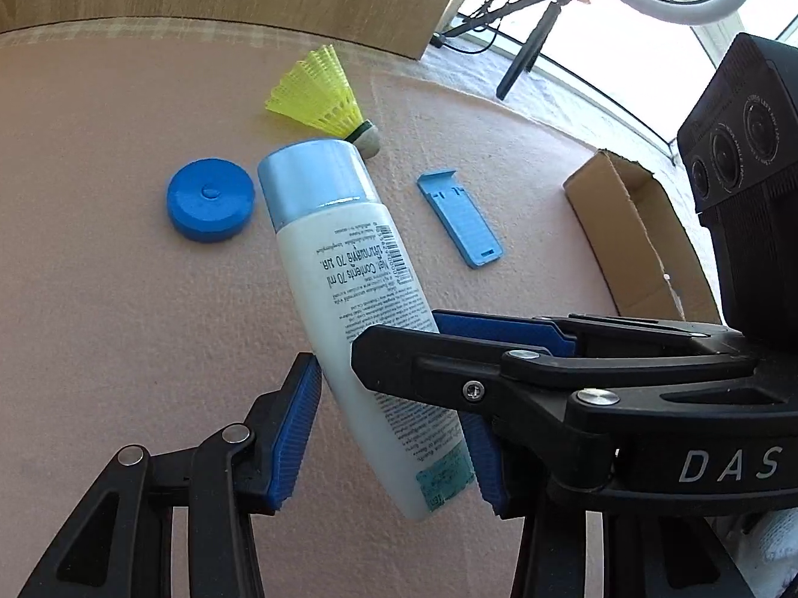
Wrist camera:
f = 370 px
**Question:** Suppose a depth sensor read the yellow shuttlecock as exactly as far away as the light blue cap at [303, 178], and the reading for the light blue cap at [303, 178] was accurate. Was the reading for the yellow shuttlecock too high or too low?
**Answer:** Too low

**Question:** With a depth crop keeping only points closer than some threshold, which of the round blue disc or the light blue cap at [303, 178] could be kept while the other is removed?
**Answer:** The light blue cap

